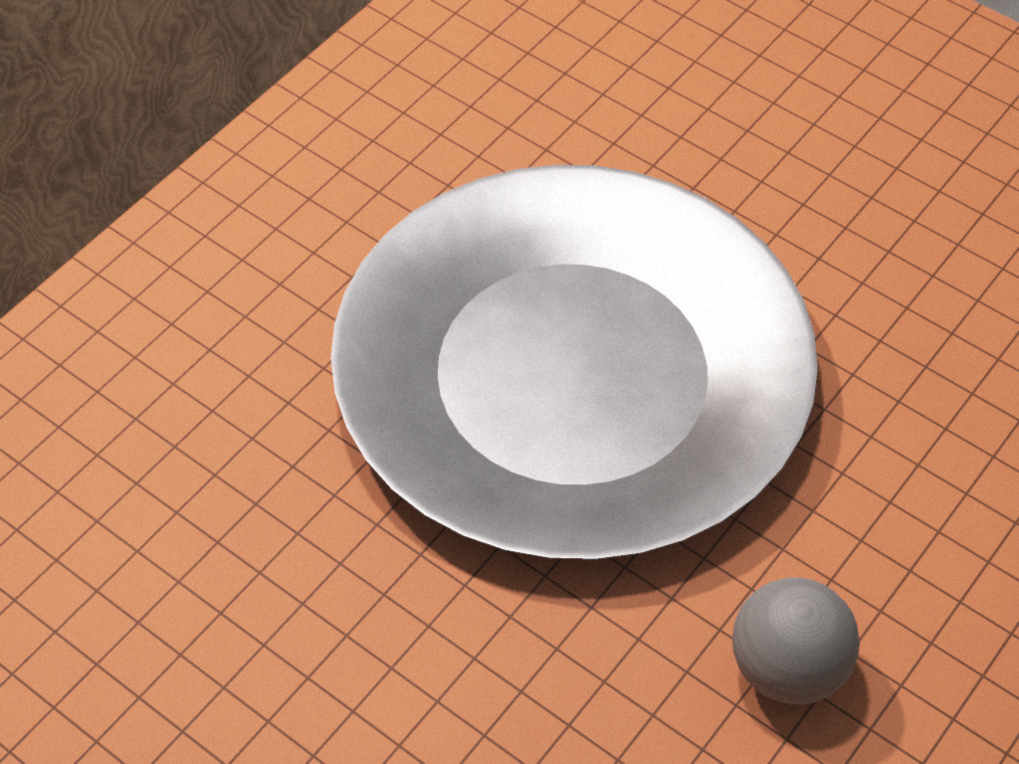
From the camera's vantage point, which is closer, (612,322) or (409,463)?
(409,463)

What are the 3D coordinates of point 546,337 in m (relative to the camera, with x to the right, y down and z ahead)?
(0.015, -0.017, 0.704)

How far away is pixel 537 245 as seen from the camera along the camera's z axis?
726 mm

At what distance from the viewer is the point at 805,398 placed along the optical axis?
669 millimetres

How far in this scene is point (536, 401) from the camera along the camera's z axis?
687 millimetres

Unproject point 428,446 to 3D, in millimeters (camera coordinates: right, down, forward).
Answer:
(-30, 24, 667)

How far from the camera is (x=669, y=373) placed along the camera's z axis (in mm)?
695

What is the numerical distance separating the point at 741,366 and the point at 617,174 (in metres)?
0.10

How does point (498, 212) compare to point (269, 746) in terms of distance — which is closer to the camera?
point (269, 746)

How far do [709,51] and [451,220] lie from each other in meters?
0.16

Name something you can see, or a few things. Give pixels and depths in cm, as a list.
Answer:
- ball [795,641]: 58.9 cm

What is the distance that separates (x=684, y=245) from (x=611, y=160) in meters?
0.06

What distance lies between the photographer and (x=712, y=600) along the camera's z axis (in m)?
0.64

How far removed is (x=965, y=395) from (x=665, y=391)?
0.12 metres

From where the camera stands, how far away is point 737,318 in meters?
0.70

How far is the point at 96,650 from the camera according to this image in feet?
2.07

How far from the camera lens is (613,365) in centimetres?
69.7

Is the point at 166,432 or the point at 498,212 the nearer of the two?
the point at 166,432
